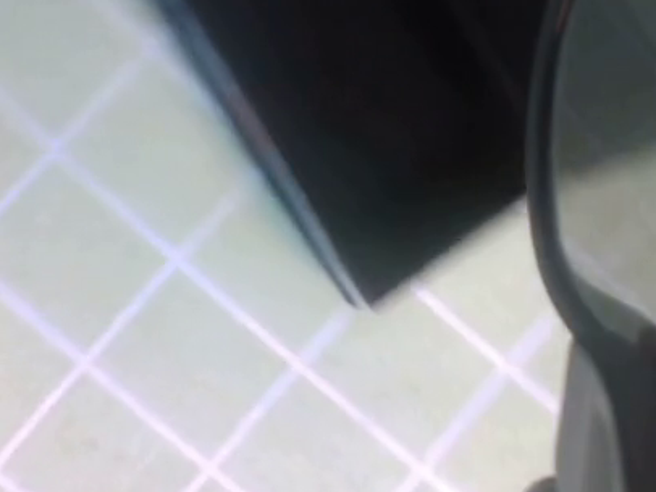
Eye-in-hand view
> How far back from the lens is the spot at (41, 304)? A rough figure will do.
approximately 282 mm
> Depth-wise, the spot at (498, 349) or the spot at (325, 195): which comes first?
the spot at (325, 195)
> How far into the scene is the spot at (343, 166), counting from the camera? A rough figure will do.
approximately 254 mm
> Tell me the distance between the camera and the spot at (223, 195). A rough figure will do.
approximately 287 mm
> depth from camera for the spot at (285, 299)
A rough figure will do.
approximately 291 mm
> How far does the camera sit from the spot at (112, 141)? A rough figure will do.
approximately 283 mm
> I'd like to know the distance between the spot at (325, 195) and the spot at (112, 141). A rough figure will do.
approximately 71 mm
